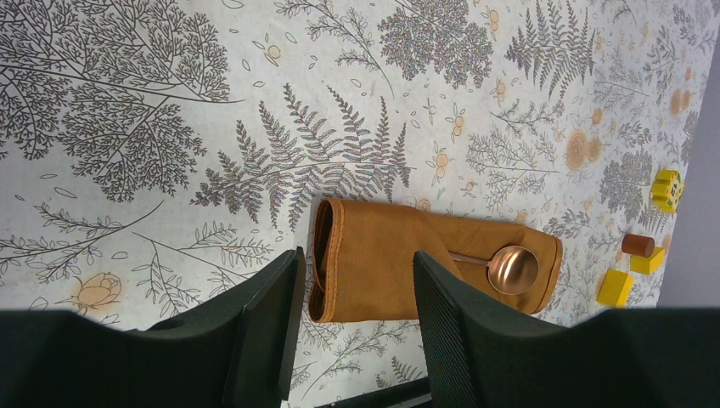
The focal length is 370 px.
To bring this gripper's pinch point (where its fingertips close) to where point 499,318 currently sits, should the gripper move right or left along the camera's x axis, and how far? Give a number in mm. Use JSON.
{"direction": "right", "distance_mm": 32}

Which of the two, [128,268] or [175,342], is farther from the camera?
[128,268]

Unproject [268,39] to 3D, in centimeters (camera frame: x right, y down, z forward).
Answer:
(-5.4, -9.8, 21.2)

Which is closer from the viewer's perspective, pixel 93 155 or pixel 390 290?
pixel 93 155

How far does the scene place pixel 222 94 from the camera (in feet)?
0.67

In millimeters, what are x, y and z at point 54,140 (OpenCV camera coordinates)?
(-142, -31, 167)

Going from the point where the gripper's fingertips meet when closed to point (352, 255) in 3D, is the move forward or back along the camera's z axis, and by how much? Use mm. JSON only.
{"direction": "forward", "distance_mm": 93}

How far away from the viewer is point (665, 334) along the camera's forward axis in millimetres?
33

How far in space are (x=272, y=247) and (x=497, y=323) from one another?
0.18 m

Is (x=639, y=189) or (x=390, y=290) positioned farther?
(x=639, y=189)

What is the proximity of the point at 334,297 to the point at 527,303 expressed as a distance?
0.23 meters

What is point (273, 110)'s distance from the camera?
22.1 cm

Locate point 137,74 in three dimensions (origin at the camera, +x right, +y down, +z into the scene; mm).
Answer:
(-112, -66, 180)

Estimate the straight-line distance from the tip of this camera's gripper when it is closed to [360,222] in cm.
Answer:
9.3

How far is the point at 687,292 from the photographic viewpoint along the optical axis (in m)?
0.67

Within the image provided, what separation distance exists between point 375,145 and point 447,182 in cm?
8.1

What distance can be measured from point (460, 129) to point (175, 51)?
8.57 inches

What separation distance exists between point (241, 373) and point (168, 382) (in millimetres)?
23

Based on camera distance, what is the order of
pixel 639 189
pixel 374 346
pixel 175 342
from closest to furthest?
pixel 175 342, pixel 374 346, pixel 639 189

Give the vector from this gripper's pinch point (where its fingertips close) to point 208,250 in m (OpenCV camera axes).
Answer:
(-0.087, 0.006, 0.063)

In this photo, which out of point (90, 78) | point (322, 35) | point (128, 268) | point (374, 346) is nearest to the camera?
point (90, 78)

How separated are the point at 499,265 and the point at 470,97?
0.513 feet

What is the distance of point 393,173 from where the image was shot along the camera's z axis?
10.93 inches

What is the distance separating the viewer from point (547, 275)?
1.185ft

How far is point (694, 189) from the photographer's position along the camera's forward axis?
647 mm

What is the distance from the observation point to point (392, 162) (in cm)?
27.5

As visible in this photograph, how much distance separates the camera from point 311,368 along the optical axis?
265mm
